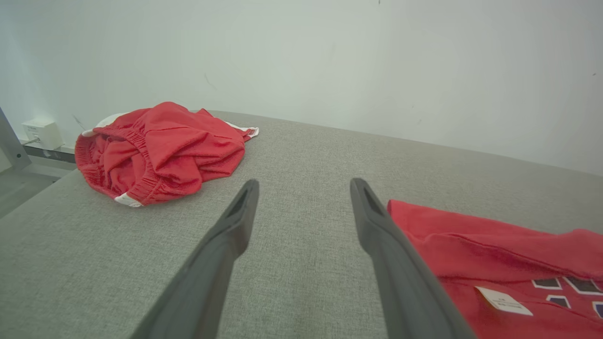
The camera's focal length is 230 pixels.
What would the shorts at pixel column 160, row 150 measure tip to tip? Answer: Roughly 9.0 inches
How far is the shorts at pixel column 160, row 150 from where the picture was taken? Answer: Roughly 9.1 inches
